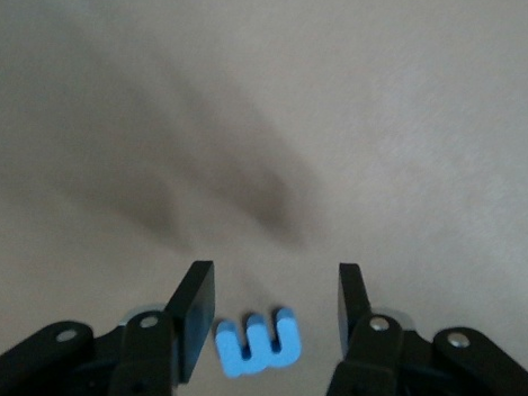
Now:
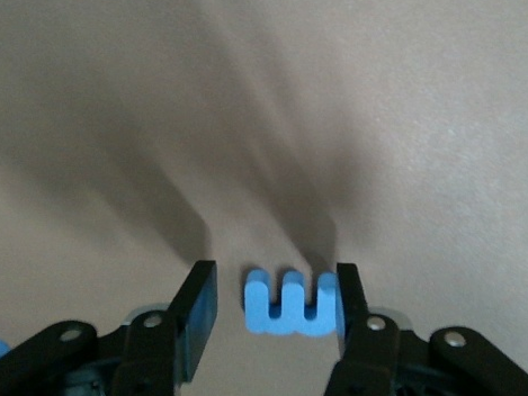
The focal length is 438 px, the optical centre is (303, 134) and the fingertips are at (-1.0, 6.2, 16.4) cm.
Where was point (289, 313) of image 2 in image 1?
[259, 351]
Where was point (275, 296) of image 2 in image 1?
[243, 340]
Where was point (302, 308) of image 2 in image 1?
[268, 345]
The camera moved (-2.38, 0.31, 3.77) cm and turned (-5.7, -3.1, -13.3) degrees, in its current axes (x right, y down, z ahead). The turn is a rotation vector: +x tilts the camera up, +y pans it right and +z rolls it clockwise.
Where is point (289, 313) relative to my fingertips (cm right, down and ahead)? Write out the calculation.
Match in image 1: (259, 351)
Lens distortion: small
Corrected for the turn = (259, 351) rotated by (5.7, 3.1, 13.3) degrees = (242, 286)
Parallax in x = 242 - 289 = -47 px
Pixels from centre = 242 - 303 = -61 px
Depth = (focal length * move right - pixels from centre * move ahead) / parallax = (438 * (-2.38) - (-61) * 3.77) / (-47) = (-1042.44 - (-229.97)) / (-47) = -812.47 / (-47) = 17.3 cm
Right of the camera = (x - centre x) * depth / focal length = (289 - 303) * 17.3 / 438 = -0.6 cm
Down from the camera = (y - centre y) * depth / focal length = (313 - 134) * 17.3 / 438 = 7.1 cm
From the fingertips = (right, down, depth) - fingertips = (-0.6, 7.1, 17.3) - (-1.0, 6.2, 16.4) = (0.4, 0.9, 0.9) cm
Is that point where the fingertips would close? maybe
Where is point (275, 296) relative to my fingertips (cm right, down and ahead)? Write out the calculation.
Match in image 1: (243, 340)
Lens distortion: small
Corrected for the turn = (243, 340) rotated by (5.7, 3.1, 13.3) degrees = (230, 272)
Parallax in x = 230 - 275 = -45 px
Pixels from centre = 230 - 303 = -73 px
Depth = (focal length * move right - pixels from centre * move ahead) / parallax = (438 * (-2.38) - (-73) * 3.77) / (-45) = (-1042.44 - (-275.21)) / (-45) = -767.23 / (-45) = 17.0 cm
Right of the camera = (x - centre x) * depth / focal length = (275 - 303) * 17.0 / 438 = -1.1 cm
Down from the camera = (y - centre y) * depth / focal length = (296 - 134) * 17.0 / 438 = 6.3 cm
From the fingertips = (right, down, depth) - fingertips = (-1.1, 6.3, 17.0) - (-1.0, 6.2, 16.4) = (-0.1, 0.1, 0.6) cm
Is that point where the fingertips would close? maybe
